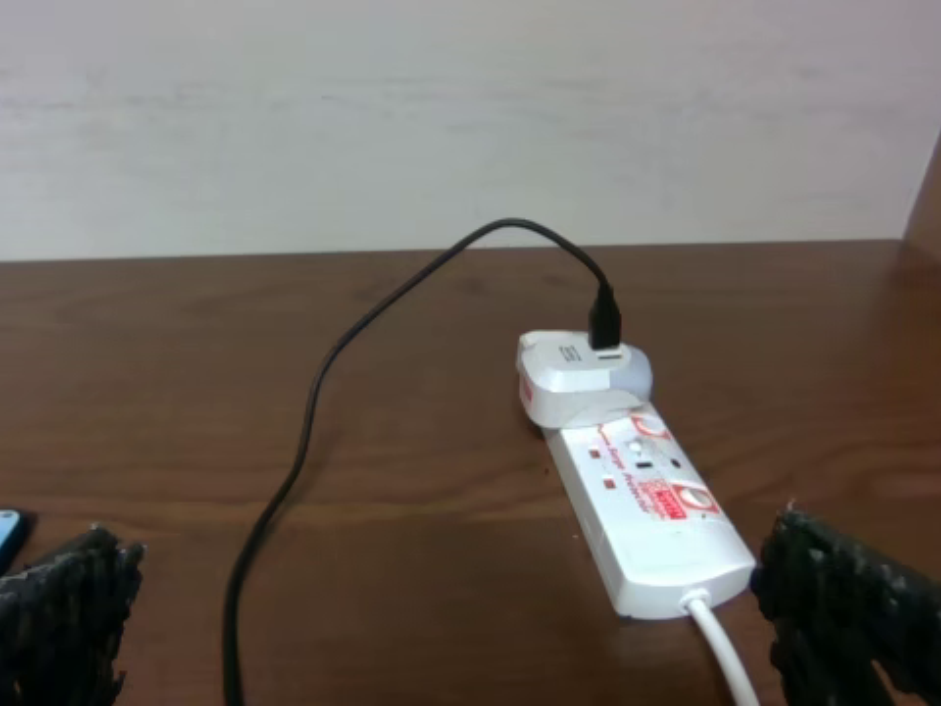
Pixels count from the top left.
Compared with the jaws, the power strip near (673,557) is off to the right.
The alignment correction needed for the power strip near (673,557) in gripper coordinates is 10.6 cm right and 12.4 cm down.
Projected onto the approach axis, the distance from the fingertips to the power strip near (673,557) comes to 14.1 cm.
